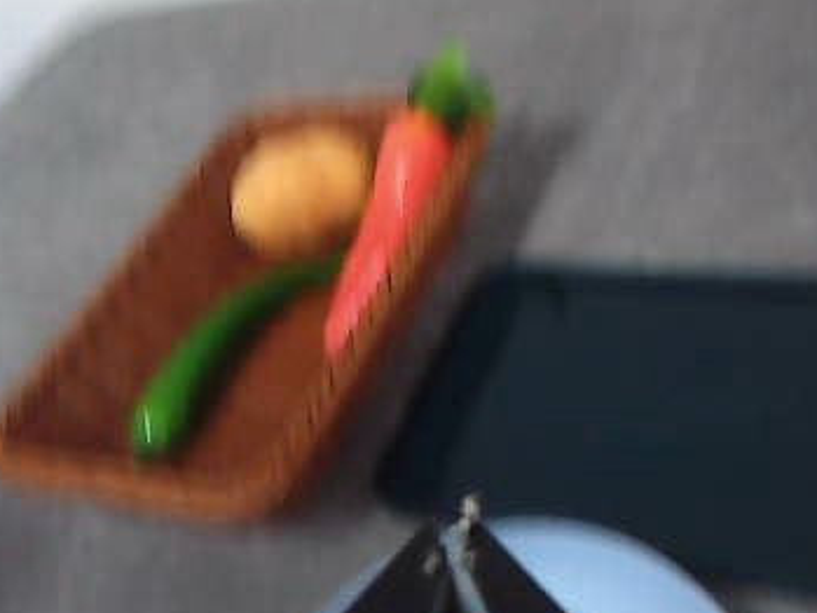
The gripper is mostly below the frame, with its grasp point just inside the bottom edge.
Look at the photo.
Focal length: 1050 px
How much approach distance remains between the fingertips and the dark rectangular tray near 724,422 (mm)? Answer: 303 millimetres.
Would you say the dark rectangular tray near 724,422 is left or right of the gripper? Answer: Right.
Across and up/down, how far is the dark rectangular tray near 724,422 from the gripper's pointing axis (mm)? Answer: Right by 116 millimetres / down by 121 millimetres.
